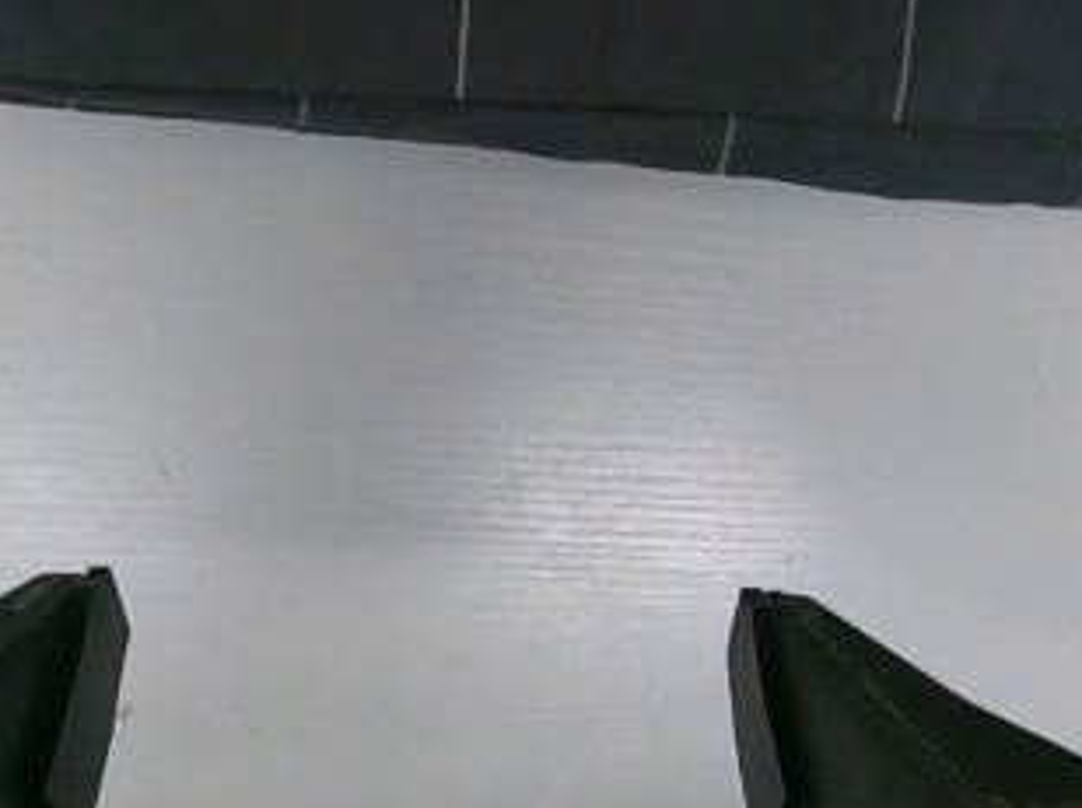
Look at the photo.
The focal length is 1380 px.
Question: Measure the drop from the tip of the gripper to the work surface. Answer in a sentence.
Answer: To bring its tips level with the work surface, the hand must descend 15.1cm.

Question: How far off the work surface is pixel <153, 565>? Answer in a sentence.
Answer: Pixel <153, 565> is 0.0cm above the work surface.

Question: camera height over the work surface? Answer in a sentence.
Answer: The lens's height over the work surface is 28.0cm.

